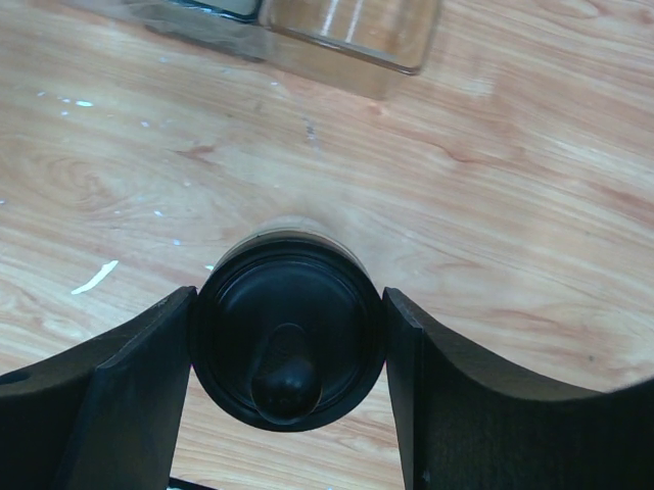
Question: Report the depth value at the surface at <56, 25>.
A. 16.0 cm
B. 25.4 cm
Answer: B. 25.4 cm

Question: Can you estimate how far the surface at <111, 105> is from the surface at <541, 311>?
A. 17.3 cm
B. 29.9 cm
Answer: B. 29.9 cm

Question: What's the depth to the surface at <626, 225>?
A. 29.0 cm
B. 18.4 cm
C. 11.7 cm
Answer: A. 29.0 cm

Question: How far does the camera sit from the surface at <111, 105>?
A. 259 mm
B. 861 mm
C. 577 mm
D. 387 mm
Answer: A. 259 mm

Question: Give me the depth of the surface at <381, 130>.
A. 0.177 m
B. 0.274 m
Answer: B. 0.274 m

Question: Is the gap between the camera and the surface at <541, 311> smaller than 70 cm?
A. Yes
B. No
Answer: A. Yes

